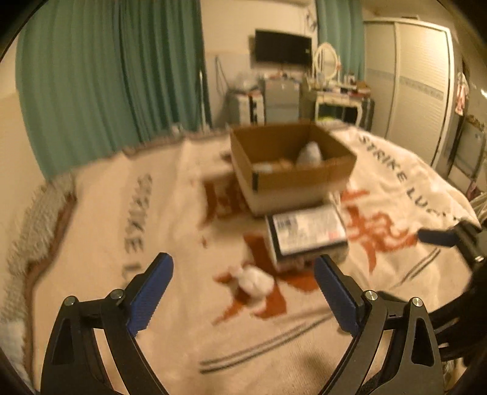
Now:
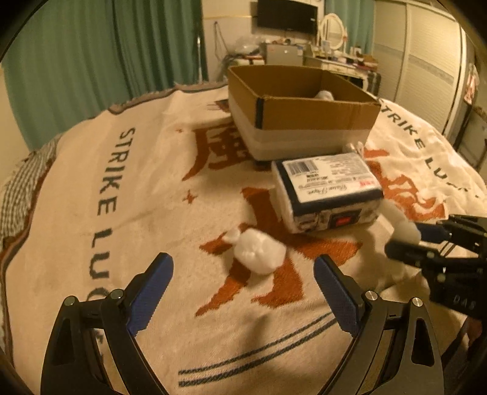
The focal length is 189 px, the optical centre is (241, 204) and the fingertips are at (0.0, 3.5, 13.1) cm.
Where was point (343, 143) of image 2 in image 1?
[324, 194]
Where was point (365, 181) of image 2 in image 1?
[333, 233]
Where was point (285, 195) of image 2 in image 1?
[272, 245]
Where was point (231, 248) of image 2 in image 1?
[236, 280]
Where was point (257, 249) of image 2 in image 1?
[254, 280]
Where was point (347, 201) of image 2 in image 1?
[316, 250]
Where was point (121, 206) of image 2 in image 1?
[147, 247]
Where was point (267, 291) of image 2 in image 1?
[261, 308]
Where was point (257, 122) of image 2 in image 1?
[253, 186]
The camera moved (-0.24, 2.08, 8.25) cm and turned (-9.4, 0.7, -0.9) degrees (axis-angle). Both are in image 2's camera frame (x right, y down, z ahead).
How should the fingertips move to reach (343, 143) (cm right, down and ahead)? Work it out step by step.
Match in image 1: (324, 194)
Lens distortion: too large to triangulate
Depth ~ 24.2 cm
Right of the camera ~ 15.3 cm
Down from the camera ~ -9.1 cm
Offset = (right, down, depth) - fingertips = (15.3, -9.1, 24.2) - (0.0, 3.5, 13.1) = (15.3, -12.6, 11.1) cm
Would the fingertips close on that exact spot? no
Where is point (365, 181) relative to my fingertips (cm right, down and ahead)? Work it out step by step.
Match in image 1: (333, 233)
Lens distortion: too large to triangulate
Depth ~ 16.6 cm
Right of the camera ~ 13.0 cm
Down from the camera ~ -2.4 cm
Offset = (right, down, depth) - fingertips = (13.0, -2.4, 16.6) - (0.0, 3.5, 13.1) = (13.0, -5.9, 3.5) cm
Would the fingertips close on that exact spot? no
